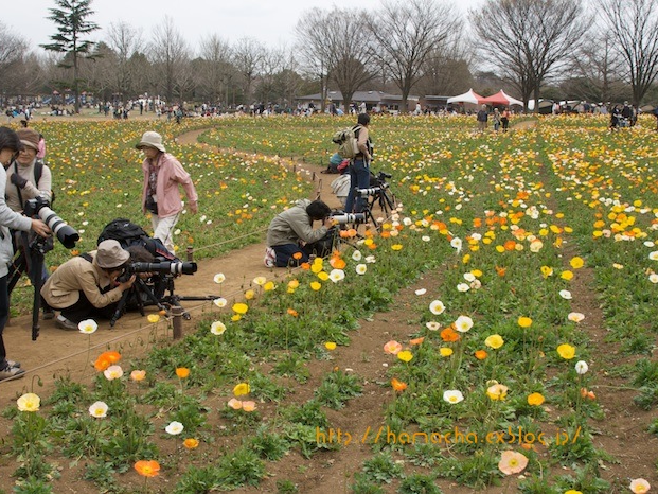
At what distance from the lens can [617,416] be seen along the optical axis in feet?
14.3

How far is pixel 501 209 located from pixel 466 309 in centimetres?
484

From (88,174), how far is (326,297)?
1292cm

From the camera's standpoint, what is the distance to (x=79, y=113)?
60035mm

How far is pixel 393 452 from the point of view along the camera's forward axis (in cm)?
397

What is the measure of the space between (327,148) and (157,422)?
19.6 metres

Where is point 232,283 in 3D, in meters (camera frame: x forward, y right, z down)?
(7.82, -1.14, 0.43)

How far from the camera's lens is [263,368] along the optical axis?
16.7 feet

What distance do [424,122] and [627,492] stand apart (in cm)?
3506

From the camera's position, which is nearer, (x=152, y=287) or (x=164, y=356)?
(x=164, y=356)

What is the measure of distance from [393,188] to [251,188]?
3.29 metres

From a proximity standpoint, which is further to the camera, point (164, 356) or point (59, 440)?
point (164, 356)

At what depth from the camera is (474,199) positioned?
11.9 metres

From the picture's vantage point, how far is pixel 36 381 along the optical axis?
4952mm

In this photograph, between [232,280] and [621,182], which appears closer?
[232,280]

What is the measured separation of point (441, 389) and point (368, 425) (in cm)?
61

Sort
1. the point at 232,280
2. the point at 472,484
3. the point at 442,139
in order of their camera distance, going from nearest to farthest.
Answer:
1. the point at 472,484
2. the point at 232,280
3. the point at 442,139

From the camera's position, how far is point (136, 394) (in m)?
4.66

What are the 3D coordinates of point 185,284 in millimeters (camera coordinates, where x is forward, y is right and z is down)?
(7708, -1666, 438)

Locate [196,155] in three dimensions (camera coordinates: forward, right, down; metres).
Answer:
(20.11, -4.02, -2.79)

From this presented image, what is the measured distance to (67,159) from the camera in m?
19.7

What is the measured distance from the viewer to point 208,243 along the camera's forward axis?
33.3 feet

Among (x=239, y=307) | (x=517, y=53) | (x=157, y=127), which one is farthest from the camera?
(x=517, y=53)
